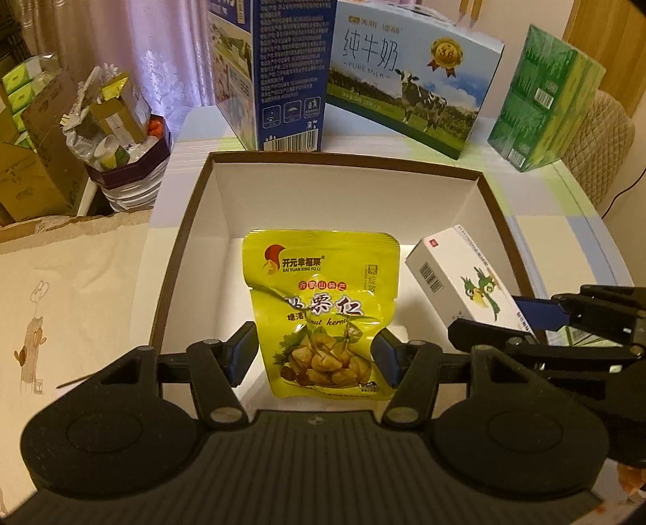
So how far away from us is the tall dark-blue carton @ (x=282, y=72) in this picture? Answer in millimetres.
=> Somewhere near 272 millimetres.
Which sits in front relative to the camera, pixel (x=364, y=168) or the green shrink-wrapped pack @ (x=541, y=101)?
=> That would be pixel (x=364, y=168).
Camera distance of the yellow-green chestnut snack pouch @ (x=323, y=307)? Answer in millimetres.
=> Maybe 143 millimetres.
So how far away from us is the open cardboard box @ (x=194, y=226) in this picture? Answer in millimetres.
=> Looks like 198 millimetres.
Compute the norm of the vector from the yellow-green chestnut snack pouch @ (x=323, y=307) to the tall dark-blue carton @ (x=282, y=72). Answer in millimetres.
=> My estimate is 255 millimetres.
